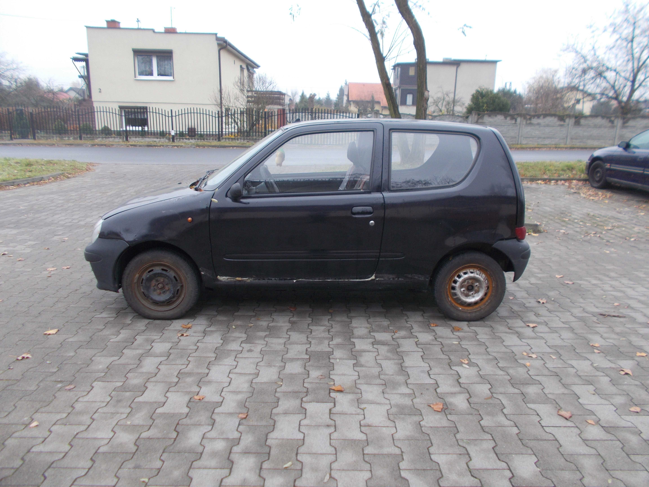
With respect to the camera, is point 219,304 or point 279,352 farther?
point 219,304

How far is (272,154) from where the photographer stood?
14.3 ft

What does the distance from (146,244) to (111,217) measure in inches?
15.5

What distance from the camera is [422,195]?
14.1 feet

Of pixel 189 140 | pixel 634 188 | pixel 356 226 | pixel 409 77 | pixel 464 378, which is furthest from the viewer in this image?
pixel 409 77

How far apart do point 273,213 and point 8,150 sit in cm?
2247

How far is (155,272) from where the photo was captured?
14.4 feet

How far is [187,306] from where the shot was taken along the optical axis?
14.6ft

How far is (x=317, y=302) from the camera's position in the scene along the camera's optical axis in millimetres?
5031

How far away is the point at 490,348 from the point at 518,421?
1.07m

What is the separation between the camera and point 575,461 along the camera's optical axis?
266 cm

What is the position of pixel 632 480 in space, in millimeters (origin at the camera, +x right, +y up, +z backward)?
(1622, -1248, -2514)

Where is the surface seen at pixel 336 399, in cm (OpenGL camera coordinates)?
(8, -106, -323)

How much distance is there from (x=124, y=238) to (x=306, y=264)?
1.64m

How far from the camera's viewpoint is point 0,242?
714 centimetres

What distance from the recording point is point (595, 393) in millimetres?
3363

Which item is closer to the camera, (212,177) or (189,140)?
(212,177)

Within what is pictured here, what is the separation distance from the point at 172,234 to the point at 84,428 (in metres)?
1.82

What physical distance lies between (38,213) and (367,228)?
7.59 m

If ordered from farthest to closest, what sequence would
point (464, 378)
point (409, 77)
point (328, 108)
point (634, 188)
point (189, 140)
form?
1. point (409, 77)
2. point (328, 108)
3. point (189, 140)
4. point (634, 188)
5. point (464, 378)

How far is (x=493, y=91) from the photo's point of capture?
3762cm

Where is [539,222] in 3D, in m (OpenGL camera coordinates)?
(4.04, 0.39, -8.98)

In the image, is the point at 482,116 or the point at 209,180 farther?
the point at 482,116
